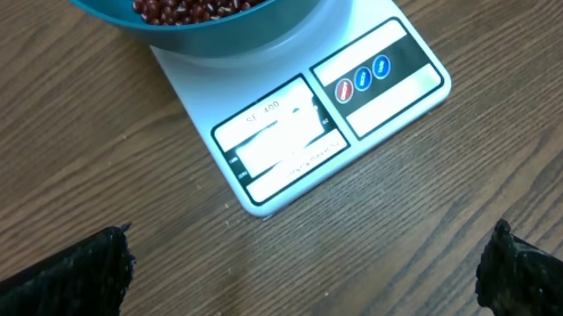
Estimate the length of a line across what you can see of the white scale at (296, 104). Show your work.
Real span ~ 15.1 cm
Opposite edges: (202, 136), (404, 16)
Span in the image = sqrt((404 - 202)**2 + (136 - 16)**2) = 235 px
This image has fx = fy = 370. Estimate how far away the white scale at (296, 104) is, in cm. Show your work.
Distance = focal length * real span / span in the image = 370 * 15.1 / 235 = 23.8 cm
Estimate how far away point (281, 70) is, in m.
0.24
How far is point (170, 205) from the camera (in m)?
0.24
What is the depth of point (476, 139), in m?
0.24
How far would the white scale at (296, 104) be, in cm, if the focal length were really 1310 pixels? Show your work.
Distance = focal length * real span / span in the image = 1310 * 15.1 / 235 = 84.2 cm
